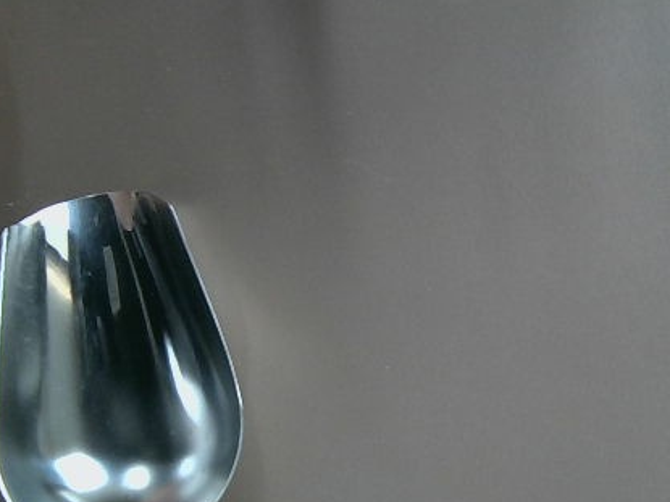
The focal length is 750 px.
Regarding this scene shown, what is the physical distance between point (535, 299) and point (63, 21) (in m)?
0.237

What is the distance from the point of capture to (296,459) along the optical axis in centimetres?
33.2

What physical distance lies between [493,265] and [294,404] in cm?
10.9

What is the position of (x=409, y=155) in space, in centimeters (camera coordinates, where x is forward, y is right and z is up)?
(33.2, 3.3, 4.2)

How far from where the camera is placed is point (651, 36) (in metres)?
0.331

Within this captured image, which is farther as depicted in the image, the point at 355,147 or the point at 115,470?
the point at 355,147

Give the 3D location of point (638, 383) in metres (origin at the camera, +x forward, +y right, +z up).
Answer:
(0.329, 0.139, -0.061)

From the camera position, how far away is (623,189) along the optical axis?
330 mm

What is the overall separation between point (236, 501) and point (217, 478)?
0.144 ft

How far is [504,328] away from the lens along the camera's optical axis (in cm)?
33.1

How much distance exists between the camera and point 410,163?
33.2 centimetres

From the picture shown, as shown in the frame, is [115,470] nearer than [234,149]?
Yes

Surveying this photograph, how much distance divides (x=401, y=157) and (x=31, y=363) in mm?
175

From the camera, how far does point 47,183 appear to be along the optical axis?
33.5 centimetres

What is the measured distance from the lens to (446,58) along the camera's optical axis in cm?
33.3

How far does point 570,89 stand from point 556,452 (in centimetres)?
16.5

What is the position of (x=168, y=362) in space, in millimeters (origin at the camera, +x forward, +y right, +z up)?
(308, -67, -45)

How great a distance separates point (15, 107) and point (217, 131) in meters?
0.085

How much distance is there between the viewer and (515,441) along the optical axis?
0.330 m

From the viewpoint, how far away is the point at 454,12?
333 millimetres

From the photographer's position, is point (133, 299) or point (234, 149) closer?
point (133, 299)
